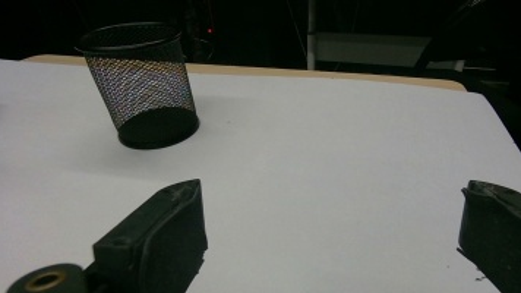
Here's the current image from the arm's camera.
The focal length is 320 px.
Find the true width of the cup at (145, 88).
0.075 m.
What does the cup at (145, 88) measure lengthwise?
0.127 m.
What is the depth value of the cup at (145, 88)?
0.280 m.
